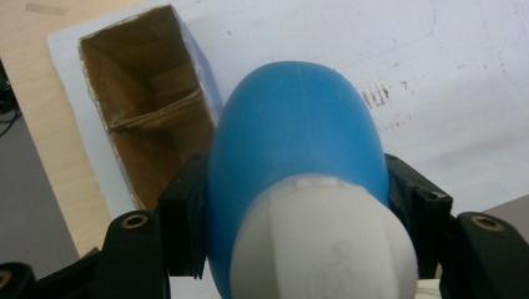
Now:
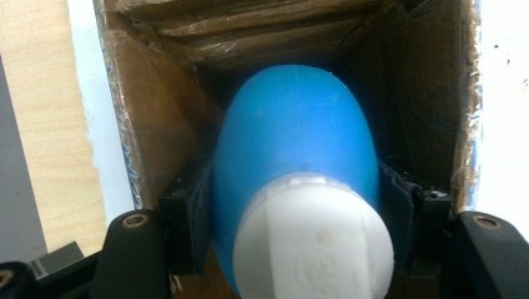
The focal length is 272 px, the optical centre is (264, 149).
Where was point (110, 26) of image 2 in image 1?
[109, 133]
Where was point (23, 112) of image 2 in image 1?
[52, 173]
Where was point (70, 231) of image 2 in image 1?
[92, 240]
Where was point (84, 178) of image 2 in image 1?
[96, 205]
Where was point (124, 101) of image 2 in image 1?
[117, 155]
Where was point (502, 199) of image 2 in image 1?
hidden
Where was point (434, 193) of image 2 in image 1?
on the gripper
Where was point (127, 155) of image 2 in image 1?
[121, 171]
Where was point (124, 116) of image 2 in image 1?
[117, 159]
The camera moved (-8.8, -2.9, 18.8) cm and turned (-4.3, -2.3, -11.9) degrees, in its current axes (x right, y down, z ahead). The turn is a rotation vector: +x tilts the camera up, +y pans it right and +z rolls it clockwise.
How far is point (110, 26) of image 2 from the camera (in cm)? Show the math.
In image 1: (109, 133)
Lens distortion: small
Corrected for the turn = (109, 133) rotated by (4.3, 2.3, 11.9) degrees = (130, 83)
Shift in y = 83 - 26 = 57 px
Pixels from centre = 83 - 149 = -66 px
Depth = (focal length * move down - pixels from centre * move ahead) / shift = (272 * (-2.9) - (-66) * 18.8) / 57 = (-788.8 - (-1240.8)) / 57 = 452 / 57 = 7.9 cm
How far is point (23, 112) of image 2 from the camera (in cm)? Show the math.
In image 1: (52, 173)
Lens distortion: small
Corrected for the turn = (52, 173) rotated by (4.3, 2.3, 11.9) degrees = (70, 110)
Shift in x = 70 - 23 = 47 px
Pixels from centre = 70 - 264 = -194 px
Depth = (focal length * move right - pixels from centre * move ahead) / shift = (272 * (-8.8) - (-194) * 18.8) / 47 = (-2393.6 - (-3647.2)) / 47 = 1253.6 / 47 = 26.7 cm
